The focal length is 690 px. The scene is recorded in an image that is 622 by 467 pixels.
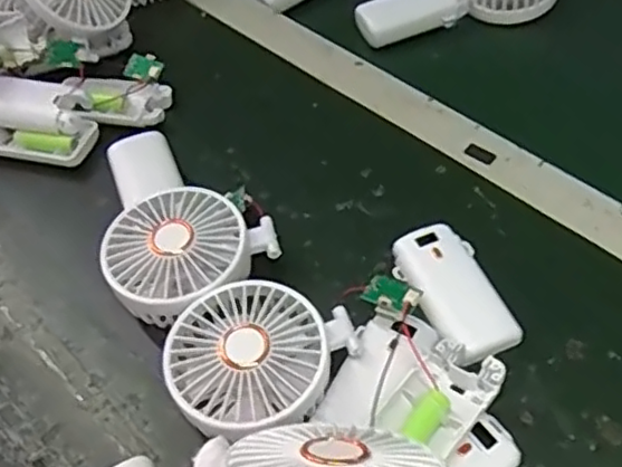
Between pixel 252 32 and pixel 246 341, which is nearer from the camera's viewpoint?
pixel 246 341

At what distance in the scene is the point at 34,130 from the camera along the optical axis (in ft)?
1.744

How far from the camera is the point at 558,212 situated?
1.510ft

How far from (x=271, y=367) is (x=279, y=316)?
31 mm

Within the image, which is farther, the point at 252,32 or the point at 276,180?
the point at 252,32

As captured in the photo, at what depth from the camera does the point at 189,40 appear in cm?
61.5

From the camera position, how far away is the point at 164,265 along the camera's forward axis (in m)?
0.415

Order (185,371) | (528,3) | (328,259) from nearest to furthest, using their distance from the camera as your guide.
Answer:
(185,371)
(328,259)
(528,3)

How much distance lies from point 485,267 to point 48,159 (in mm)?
331

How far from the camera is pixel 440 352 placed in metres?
0.382

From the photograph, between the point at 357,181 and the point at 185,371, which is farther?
the point at 357,181

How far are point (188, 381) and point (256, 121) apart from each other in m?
0.247

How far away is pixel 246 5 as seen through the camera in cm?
65.1

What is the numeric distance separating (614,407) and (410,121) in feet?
0.826

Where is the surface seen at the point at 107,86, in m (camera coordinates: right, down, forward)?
(-0.167, -0.120, 0.565)

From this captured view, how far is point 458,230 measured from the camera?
45.2 cm

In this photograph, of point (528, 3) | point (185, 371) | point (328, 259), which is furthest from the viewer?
point (528, 3)

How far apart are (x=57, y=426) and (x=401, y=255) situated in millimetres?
229

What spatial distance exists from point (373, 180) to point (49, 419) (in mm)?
262

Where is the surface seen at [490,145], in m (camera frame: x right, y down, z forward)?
(0.132, -0.064, 0.502)

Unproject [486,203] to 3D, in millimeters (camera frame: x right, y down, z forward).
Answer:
(120, -20, 470)

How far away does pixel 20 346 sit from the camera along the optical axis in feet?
1.416

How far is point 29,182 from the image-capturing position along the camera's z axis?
52.1 centimetres
